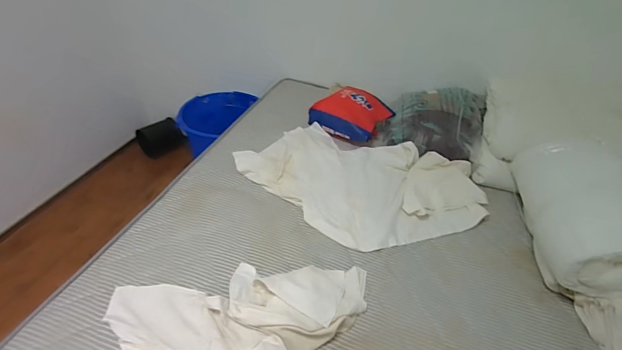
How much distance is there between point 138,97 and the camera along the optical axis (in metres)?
2.239

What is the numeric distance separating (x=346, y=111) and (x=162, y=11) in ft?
4.854

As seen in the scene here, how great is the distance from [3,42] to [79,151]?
2.039ft

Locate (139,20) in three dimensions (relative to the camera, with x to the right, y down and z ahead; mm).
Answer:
(-1046, -946, 2111)

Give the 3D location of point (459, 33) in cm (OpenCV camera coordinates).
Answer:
(84.6, -80.9, 197.2)

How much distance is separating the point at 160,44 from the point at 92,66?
0.438 m

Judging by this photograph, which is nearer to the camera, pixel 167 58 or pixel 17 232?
pixel 17 232

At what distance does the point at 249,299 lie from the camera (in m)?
0.927

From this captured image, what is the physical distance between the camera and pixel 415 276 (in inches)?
42.68

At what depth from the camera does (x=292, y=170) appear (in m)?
1.344

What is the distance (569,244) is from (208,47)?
2293mm

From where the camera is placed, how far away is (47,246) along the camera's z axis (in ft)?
5.327

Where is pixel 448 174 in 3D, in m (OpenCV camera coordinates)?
(0.556, -0.001, 1.396)

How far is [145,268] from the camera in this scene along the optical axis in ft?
3.283

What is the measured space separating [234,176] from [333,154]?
415 millimetres

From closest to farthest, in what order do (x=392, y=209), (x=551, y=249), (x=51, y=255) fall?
(x=551, y=249)
(x=392, y=209)
(x=51, y=255)

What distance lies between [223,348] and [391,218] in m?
0.712

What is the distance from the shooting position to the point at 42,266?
1557mm

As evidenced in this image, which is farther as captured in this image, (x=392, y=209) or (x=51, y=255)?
(x=51, y=255)

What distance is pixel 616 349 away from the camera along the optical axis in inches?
33.74

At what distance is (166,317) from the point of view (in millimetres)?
899

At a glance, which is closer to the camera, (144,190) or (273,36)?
(144,190)

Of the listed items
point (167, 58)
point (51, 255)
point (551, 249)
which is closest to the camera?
point (551, 249)
